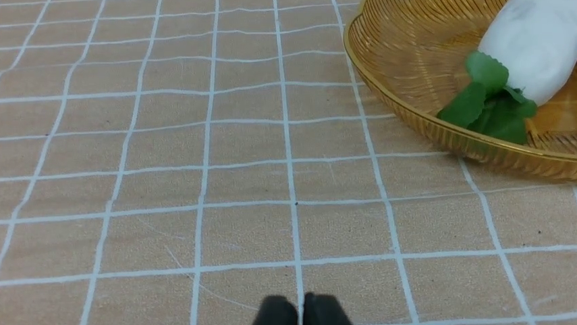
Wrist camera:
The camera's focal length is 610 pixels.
> Depth reading at the spot at pixel (x=381, y=297)?
26.8 cm.
> From the camera, how far is the spot at pixel (x=214, y=186)?
32.6 cm.
> what is distance between the spot at pixel (x=397, y=217) and the spot at pixel (x=181, y=221)
10.9 cm.
> How far is the spot at pixel (x=397, y=217) from where the picture was taken?
30.7 cm.
> What is the distance between the camera and the spot at pixel (x=529, y=174)?
32.8 cm.
> How far does the camera sit from the spot at pixel (x=181, y=221)?
30.7 cm.
> Quick one: depth of the spot at pixel (x=455, y=210)?
31.0 cm.
